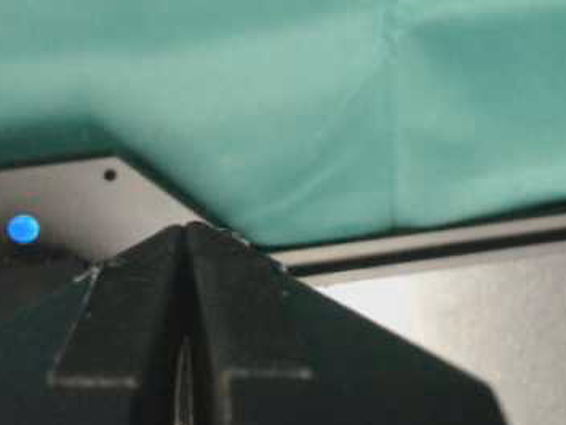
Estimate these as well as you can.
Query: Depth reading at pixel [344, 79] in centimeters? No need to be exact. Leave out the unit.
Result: 39
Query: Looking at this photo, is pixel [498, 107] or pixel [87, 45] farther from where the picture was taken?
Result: pixel [498, 107]
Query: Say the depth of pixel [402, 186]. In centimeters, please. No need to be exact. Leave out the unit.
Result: 43
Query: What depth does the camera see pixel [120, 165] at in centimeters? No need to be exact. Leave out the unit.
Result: 36
